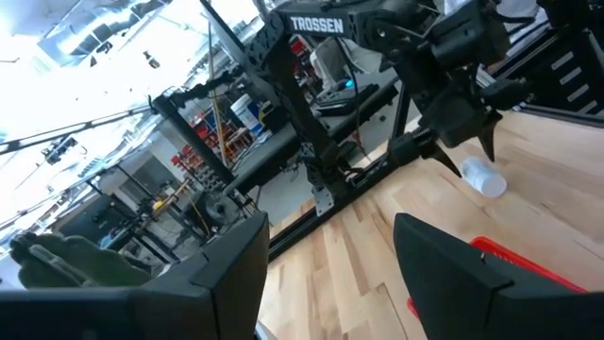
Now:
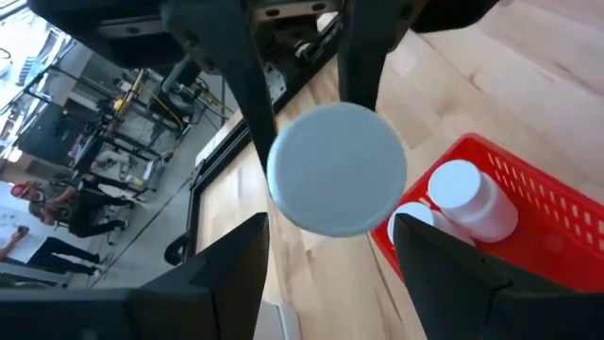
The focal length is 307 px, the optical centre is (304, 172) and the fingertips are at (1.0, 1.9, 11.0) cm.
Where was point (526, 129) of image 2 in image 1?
[523, 244]
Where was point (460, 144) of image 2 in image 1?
[474, 243]
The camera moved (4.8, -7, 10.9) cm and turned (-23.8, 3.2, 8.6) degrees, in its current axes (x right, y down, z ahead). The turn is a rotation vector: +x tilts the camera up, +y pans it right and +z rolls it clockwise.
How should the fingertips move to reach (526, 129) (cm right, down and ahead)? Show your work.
Match in image 1: (523, 244)
Lens distortion: small
With the camera's turn undone = (523, 244) rotated by (23.8, -3.2, -8.6) degrees = (499, 83)
Shift in y = 83 - 129 = -46 px
Pixels from centre = 83 - 172 = -89 px
Depth = (focal length * move down - pixels from centre * move ahead) / shift = (307 * (-7) - (-89) * 10.9) / (-46) = (-2149 - (-970.1)) / (-46) = -1178.9 / (-46) = 25.6 cm
Right of the camera: about 18.7 cm
Down from the camera: about -3.7 cm
Offset = (right, down, depth) - fingertips = (18.7, -3.7, 25.6) - (1.0, 1.9, 11.0) = (17.7, -5.6, 14.6) cm
If I closed now, would that point be between the fingertips? no
